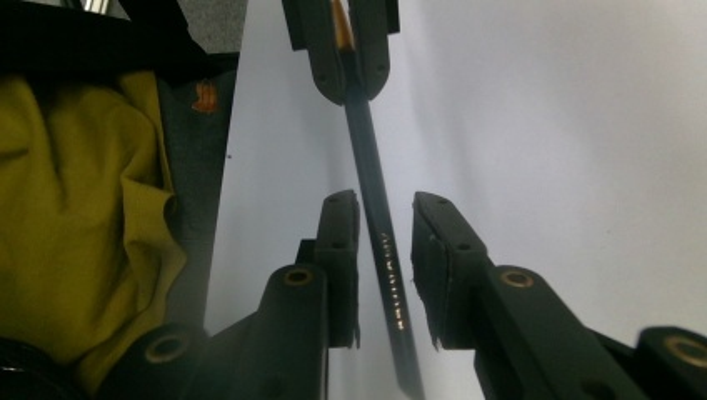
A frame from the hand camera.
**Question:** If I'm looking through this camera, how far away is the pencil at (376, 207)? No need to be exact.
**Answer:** About 97 mm.

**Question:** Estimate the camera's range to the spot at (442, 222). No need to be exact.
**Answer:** Roughly 85 mm.

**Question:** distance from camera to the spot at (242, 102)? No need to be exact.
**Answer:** Maybe 202 mm.

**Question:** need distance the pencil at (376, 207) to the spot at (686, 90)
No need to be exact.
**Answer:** Close to 178 mm.

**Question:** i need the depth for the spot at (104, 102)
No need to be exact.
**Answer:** Depth: 288 mm.

